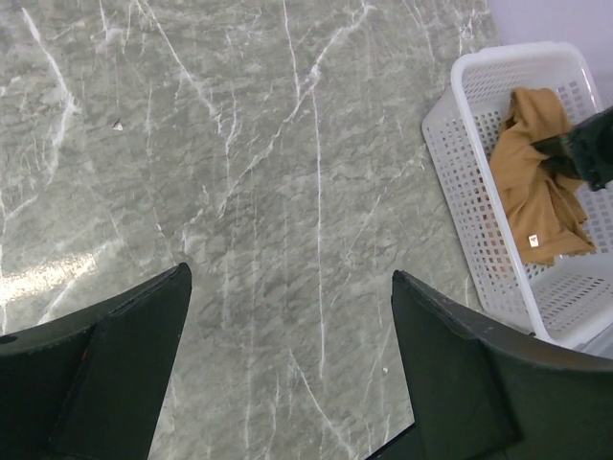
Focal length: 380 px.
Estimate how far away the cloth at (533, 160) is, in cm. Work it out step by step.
Physical span ~ 23.4 cm
Opposite edges: (519, 88), (553, 257)
Span in the image = sqrt((553 - 519)**2 + (257 - 88)**2) = 172 px
Distance = focal length * physical span / span in the image = 380 * 23.4 / 172 = 51.7 cm
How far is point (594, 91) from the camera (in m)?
0.505
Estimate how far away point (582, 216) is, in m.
0.532
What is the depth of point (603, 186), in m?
0.417
